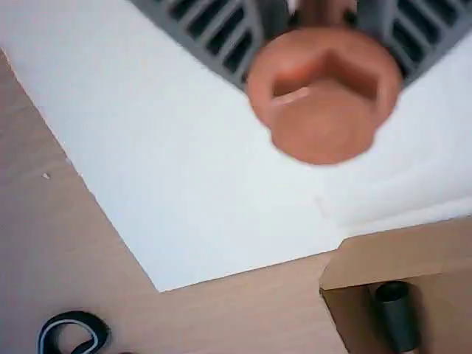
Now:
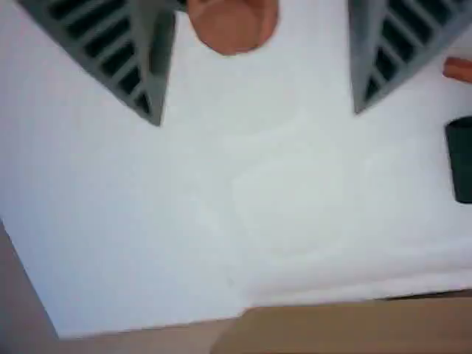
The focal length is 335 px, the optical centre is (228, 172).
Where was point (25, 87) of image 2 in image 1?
out of view
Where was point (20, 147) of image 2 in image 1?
out of view
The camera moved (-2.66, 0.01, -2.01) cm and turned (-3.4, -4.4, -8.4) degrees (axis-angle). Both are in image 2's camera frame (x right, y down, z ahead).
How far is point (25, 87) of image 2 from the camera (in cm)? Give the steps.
Same point in image 1: out of view, so can't triangulate
Estimated depth: about 27.3 cm
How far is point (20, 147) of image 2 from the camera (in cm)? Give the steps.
Same point in image 1: out of view, so can't triangulate
Estimated depth: about 26.3 cm
